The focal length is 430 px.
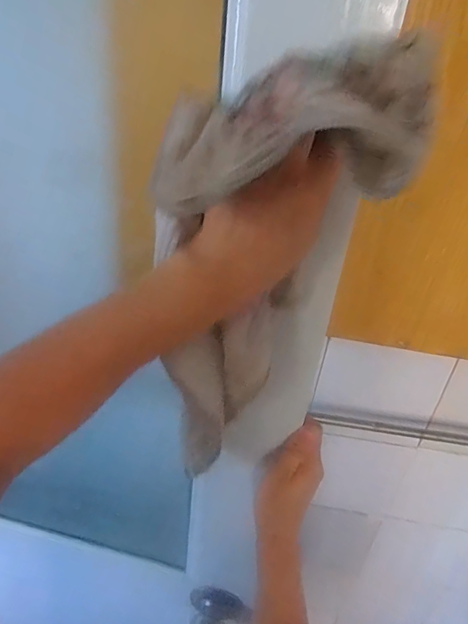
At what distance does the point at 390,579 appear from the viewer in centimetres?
70.0

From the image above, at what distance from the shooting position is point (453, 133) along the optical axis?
0.352m

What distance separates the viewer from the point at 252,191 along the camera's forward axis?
0.816 ft

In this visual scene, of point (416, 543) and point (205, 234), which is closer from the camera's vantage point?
point (205, 234)

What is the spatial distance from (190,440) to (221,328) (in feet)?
0.401

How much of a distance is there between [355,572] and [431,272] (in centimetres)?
54.7

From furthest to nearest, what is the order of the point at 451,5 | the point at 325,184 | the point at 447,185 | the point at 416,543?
the point at 416,543, the point at 447,185, the point at 451,5, the point at 325,184

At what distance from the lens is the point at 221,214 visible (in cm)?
26.4

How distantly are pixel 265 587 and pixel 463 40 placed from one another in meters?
0.471

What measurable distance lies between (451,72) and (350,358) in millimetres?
298

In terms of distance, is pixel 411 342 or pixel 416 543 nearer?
pixel 411 342

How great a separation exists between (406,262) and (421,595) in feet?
2.084

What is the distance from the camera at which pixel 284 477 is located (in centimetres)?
38.3

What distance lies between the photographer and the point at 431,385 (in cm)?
50.3

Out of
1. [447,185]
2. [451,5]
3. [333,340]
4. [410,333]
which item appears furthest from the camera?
[333,340]

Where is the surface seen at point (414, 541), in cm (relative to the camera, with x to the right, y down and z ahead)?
(28.5, 36.2, 65.5)

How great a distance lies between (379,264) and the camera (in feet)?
1.363

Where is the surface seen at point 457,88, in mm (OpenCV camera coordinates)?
(176, -175, 338)

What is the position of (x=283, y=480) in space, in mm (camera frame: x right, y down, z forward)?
(46, 154, 383)

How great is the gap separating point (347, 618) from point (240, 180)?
0.867 metres

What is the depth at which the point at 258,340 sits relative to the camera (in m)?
0.318

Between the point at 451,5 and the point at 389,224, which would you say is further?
the point at 389,224

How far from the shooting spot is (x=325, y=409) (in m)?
0.535
